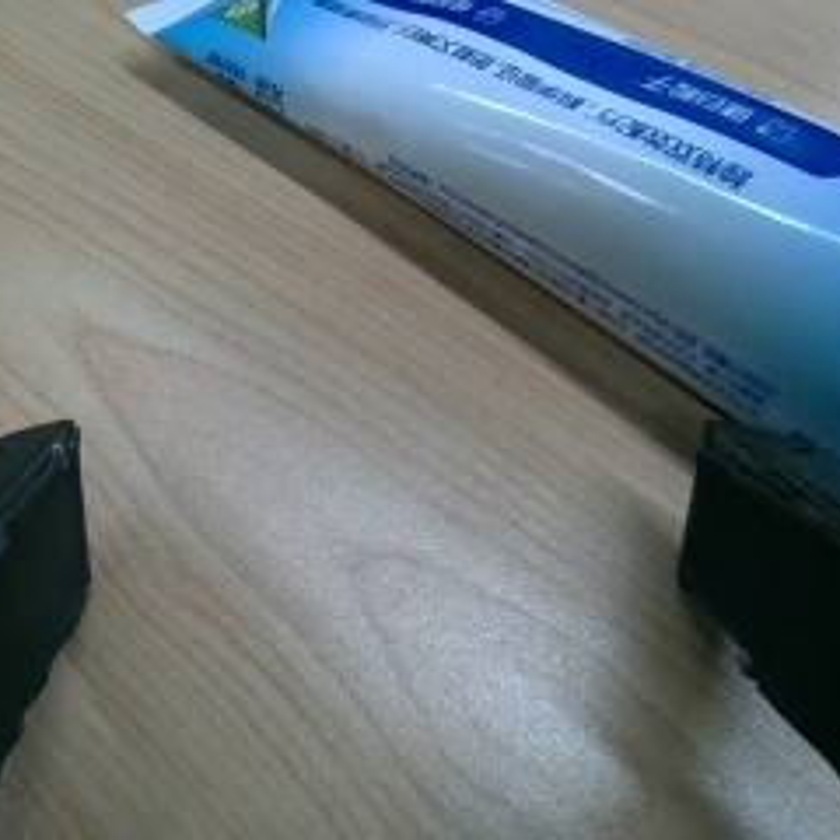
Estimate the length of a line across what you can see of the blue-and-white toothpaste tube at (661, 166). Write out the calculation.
Physical span ≈ 3.6 cm
Endpoints: (586, 313), (707, 77)
Span in pixels = √((707 − 586)² + (313 − 77)²) = 265 px
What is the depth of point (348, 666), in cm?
9.7
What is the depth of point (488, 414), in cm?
11.4
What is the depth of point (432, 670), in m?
0.097
